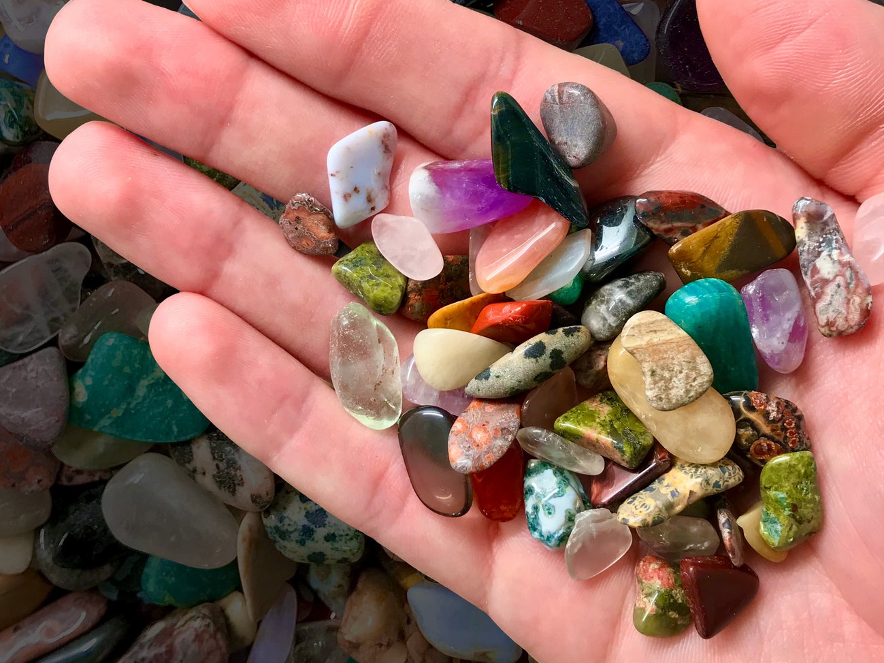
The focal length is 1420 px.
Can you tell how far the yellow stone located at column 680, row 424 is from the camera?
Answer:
19.6 centimeters or so.
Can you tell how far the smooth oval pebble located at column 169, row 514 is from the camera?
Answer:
24.1 centimeters or so.
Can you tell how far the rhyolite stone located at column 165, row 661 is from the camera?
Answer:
24.0 centimeters or so.
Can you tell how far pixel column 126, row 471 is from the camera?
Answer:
24.3 centimeters or so.
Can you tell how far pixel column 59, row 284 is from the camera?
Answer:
24.3 centimeters or so.
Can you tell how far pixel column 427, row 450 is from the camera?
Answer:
20.4 centimeters or so.
